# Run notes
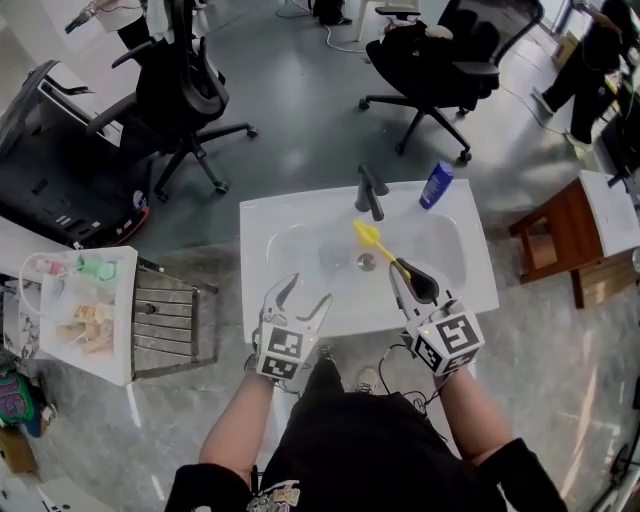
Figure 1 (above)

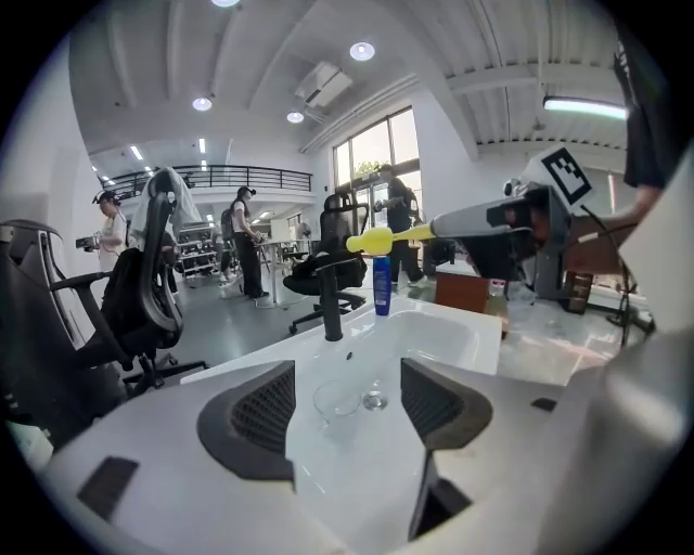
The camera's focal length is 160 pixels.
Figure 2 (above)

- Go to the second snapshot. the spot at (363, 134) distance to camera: 4.04 meters
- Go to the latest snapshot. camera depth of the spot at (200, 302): 2.03 meters
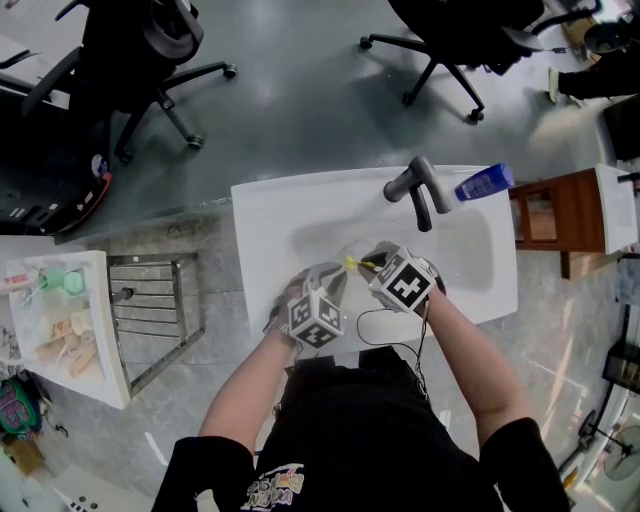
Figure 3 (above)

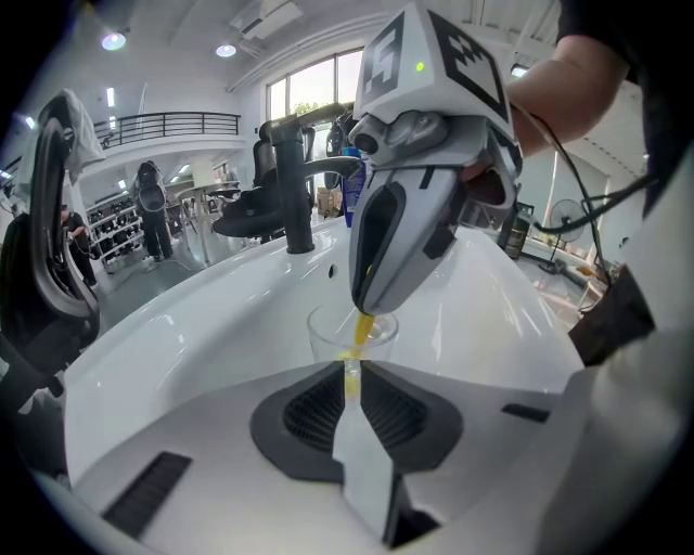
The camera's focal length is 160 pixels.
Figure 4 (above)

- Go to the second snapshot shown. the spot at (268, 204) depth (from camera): 5.28 meters
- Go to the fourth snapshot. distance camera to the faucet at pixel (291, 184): 0.20 meters
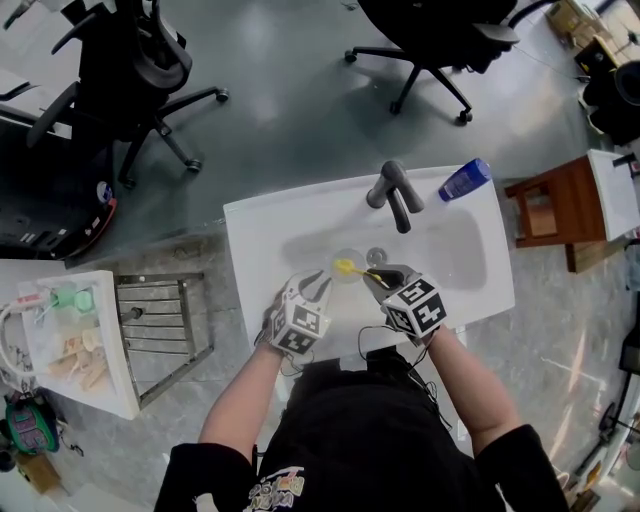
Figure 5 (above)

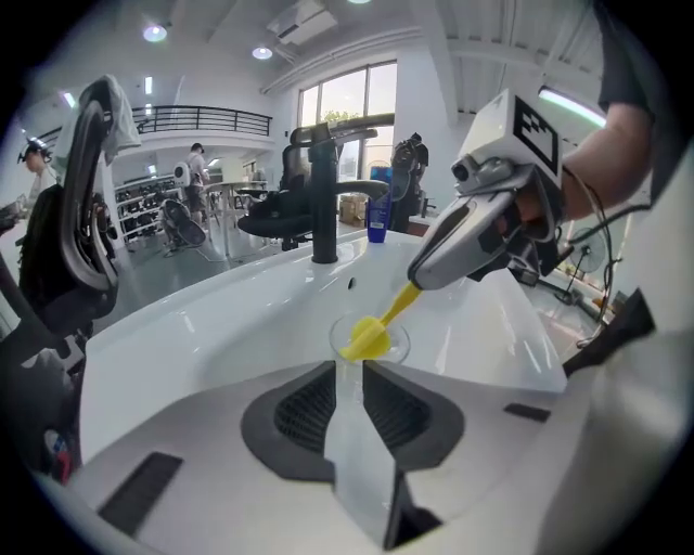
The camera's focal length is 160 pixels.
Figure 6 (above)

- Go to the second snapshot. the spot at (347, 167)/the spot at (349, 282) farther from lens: the spot at (347, 167)
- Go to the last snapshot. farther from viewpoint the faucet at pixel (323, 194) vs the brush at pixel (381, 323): the faucet
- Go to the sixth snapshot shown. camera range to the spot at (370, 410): 0.09 meters
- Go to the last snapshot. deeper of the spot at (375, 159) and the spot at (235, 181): the spot at (375, 159)
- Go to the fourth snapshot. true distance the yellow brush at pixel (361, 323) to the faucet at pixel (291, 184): 0.20 meters
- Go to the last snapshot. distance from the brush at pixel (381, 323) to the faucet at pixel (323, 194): 0.19 meters
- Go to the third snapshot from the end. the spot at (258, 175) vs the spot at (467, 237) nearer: the spot at (467, 237)
